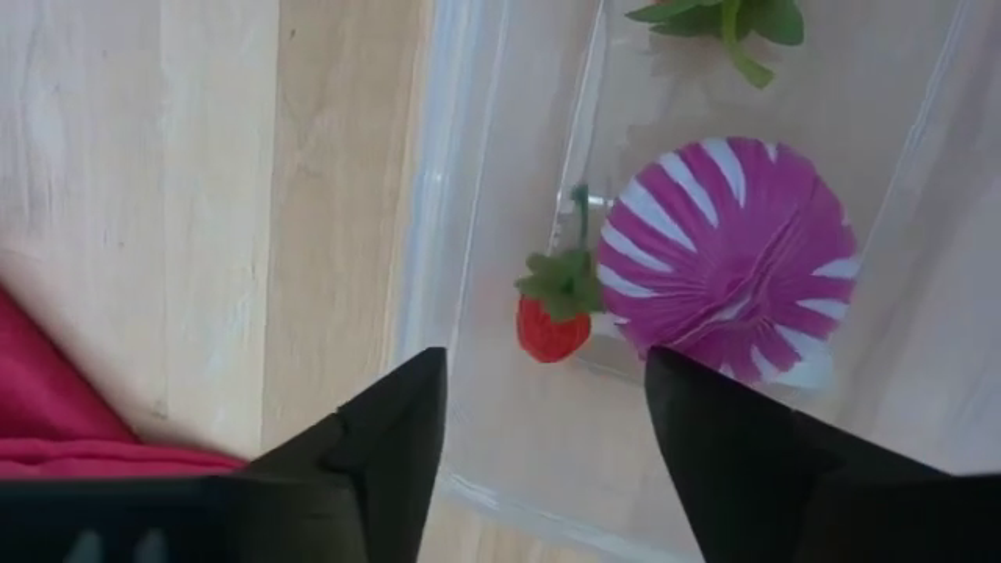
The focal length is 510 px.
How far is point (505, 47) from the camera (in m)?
0.140
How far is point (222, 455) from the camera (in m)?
0.205
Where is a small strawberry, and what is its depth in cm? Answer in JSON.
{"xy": [551, 321], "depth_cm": 14.6}
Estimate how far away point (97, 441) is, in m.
0.207
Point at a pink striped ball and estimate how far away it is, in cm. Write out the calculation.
Pixel: (728, 258)
Edge pixels: (605, 221), (852, 288)
Span in pixels = sqrt((852 - 605)**2 + (288 - 221)**2) = 256 px
Actual span ~ 4.9 cm
Distance = focal length * actual span / span in pixels = 510 * 4.9 / 256 = 9.8 cm
